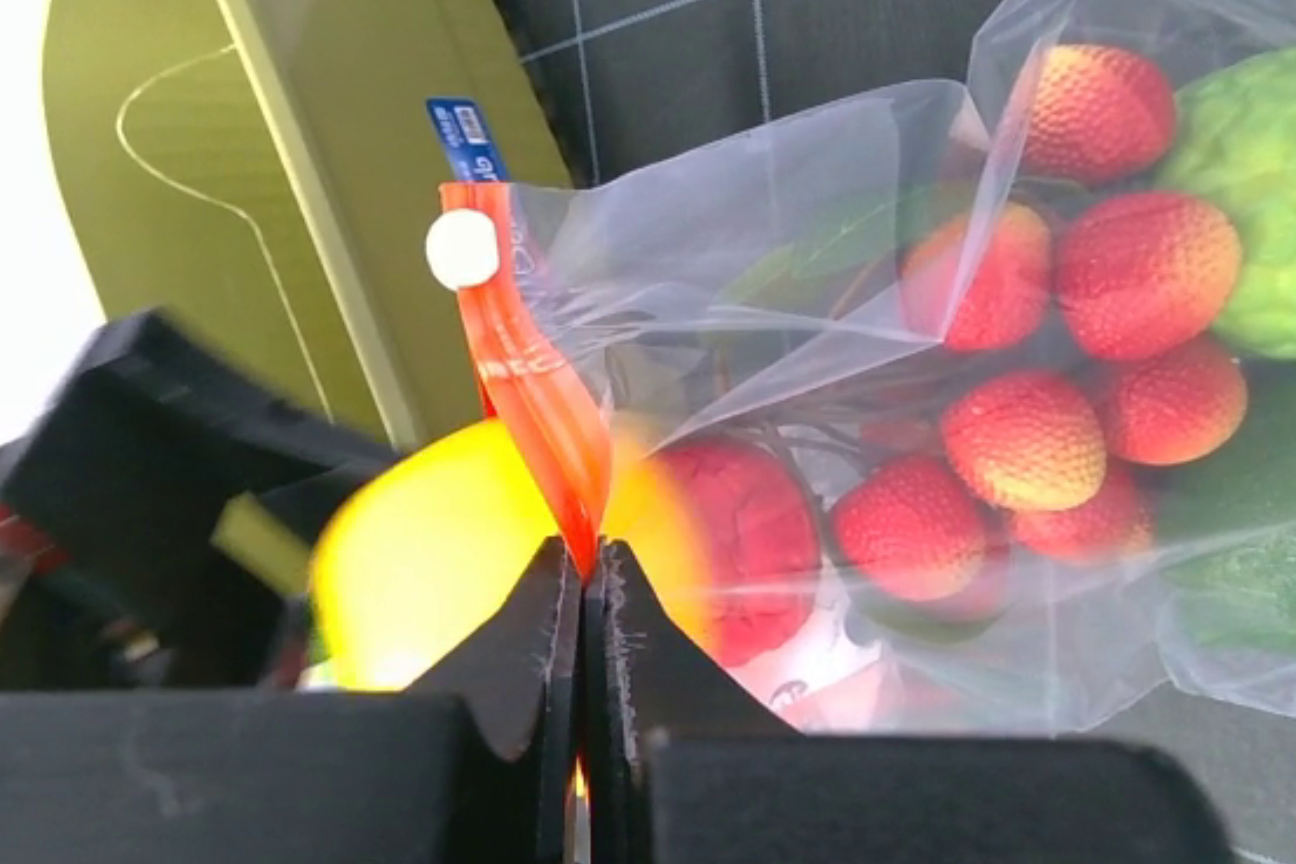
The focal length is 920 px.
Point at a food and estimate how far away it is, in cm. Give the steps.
Location: (1149, 261)
Endpoints: (1147, 193), (1147, 357)
Size in the image = 357 - 193 = 164 px
True size ~ 4.7 cm
Depth = focal length * true size / size in the image = 920 * 4.7 / 164 = 26.4 cm
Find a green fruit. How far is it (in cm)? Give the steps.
Location: (1264, 125)
Endpoints: (1252, 59), (1252, 352)
Size in the image = 352 - 59 = 293 px
True size ~ 8.1 cm
Depth = focal length * true size / size in the image = 920 * 8.1 / 293 = 25.4 cm
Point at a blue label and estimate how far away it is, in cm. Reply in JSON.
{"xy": [462, 127], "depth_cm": 39.0}
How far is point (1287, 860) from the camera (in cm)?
29.9
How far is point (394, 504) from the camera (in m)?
0.185
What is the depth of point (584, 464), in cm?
13.5
